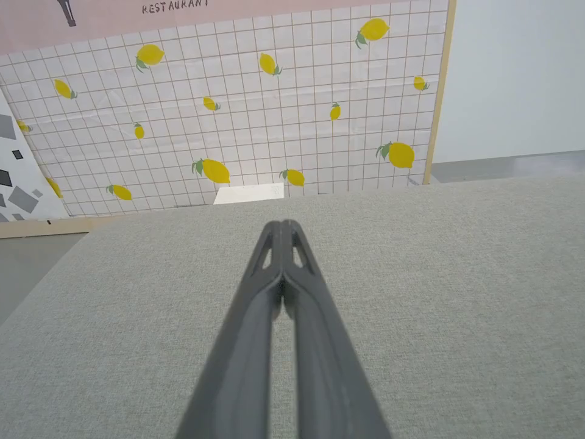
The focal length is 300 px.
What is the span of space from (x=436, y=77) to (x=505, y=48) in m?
0.363

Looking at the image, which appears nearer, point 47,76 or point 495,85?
point 47,76

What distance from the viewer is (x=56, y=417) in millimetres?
210

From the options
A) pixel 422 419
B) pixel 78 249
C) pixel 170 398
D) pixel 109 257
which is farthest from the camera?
pixel 78 249

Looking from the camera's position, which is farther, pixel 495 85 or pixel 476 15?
pixel 495 85

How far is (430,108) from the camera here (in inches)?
34.12

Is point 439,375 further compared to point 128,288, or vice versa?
point 128,288

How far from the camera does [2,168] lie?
91.0cm

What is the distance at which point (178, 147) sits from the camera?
89.4 centimetres

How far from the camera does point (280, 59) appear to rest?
0.772 m

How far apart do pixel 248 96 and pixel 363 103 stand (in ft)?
1.077

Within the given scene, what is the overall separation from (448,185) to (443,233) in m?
0.154

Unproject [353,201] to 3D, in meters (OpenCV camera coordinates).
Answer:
(0.087, -0.027, 0.433)

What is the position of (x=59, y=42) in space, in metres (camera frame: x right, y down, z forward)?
(-0.623, -0.475, 0.712)

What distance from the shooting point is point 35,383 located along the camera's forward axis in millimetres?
234

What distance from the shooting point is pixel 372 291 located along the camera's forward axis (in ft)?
0.923

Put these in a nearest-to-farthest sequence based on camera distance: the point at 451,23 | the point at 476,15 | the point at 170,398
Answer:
the point at 170,398
the point at 451,23
the point at 476,15

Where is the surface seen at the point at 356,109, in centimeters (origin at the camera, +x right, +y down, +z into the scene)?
(18.4, -31.9, 85.7)

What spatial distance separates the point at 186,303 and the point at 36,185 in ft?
3.450

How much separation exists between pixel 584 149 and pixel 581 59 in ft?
1.172

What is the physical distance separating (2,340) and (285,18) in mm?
824

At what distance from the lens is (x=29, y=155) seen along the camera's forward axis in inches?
34.75

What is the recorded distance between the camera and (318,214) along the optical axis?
0.407 meters
